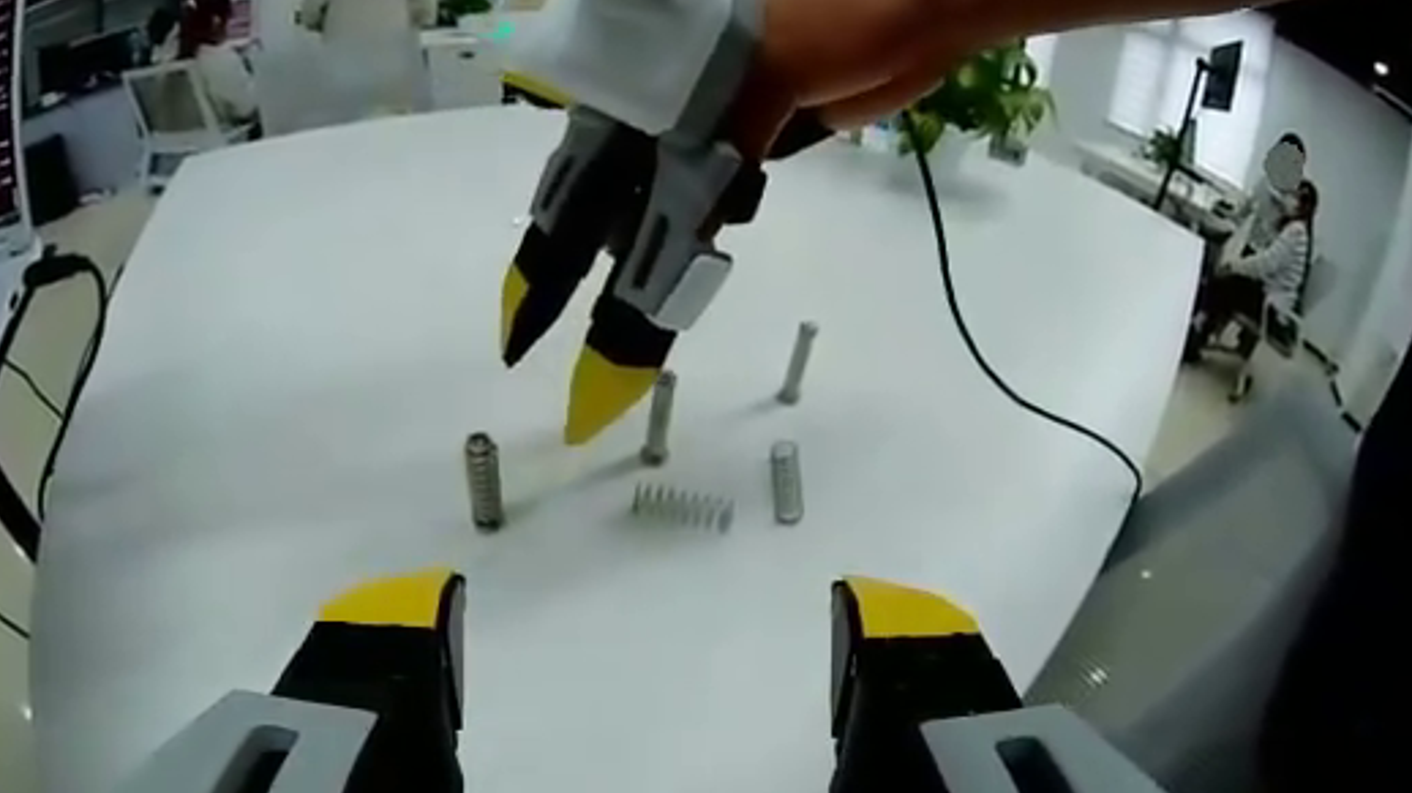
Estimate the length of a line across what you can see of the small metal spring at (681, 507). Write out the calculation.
Real span ≈ 5.3 cm
Endpoints: (632, 498), (731, 517)
Span in pixels = √((731 - 632)² + (517 - 498)²) = 101 px
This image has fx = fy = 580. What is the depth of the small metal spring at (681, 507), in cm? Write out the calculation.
Distance = focal length · real span / span in pixels = 580 · 5.3 / 101 = 30.4 cm
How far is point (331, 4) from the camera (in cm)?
184.8
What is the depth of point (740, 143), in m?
0.18
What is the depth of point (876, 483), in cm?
31.8
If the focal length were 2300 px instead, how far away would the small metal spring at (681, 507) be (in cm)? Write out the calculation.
Distance = focal length · real span / span in pixels = 2300 · 5.3 / 101 = 120.7 cm
